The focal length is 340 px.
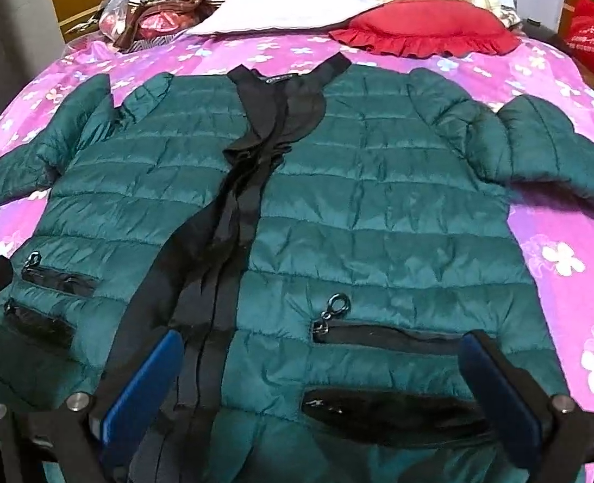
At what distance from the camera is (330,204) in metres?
0.243

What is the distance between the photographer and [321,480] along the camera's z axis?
0.407ft

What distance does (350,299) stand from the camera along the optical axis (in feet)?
0.632

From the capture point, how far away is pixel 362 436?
13.9cm

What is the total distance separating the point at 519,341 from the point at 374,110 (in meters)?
0.270

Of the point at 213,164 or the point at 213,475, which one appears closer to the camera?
the point at 213,475

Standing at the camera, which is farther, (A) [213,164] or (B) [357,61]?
(B) [357,61]

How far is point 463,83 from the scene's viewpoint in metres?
0.422

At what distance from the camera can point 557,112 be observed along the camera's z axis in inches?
10.39

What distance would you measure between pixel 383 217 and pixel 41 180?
0.413m

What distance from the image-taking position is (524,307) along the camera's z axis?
0.556ft

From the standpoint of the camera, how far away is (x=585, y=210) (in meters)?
0.249

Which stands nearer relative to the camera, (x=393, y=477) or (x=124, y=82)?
(x=393, y=477)

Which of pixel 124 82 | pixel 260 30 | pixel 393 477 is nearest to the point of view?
pixel 393 477

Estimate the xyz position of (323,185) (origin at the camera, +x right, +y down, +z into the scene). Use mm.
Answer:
(21, -44, 257)

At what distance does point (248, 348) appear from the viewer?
0.174m

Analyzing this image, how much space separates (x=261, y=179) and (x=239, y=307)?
11.2cm

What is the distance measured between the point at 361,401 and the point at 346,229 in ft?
0.386

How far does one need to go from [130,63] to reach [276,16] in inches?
13.83

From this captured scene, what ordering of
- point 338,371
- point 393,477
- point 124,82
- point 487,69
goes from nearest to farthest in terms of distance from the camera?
1. point 393,477
2. point 338,371
3. point 487,69
4. point 124,82

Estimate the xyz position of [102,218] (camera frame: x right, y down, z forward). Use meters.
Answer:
(-0.164, -0.018, 0.247)

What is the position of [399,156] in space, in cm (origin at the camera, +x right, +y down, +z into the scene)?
(8.9, -7.5, 27.6)

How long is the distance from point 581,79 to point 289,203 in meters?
0.703
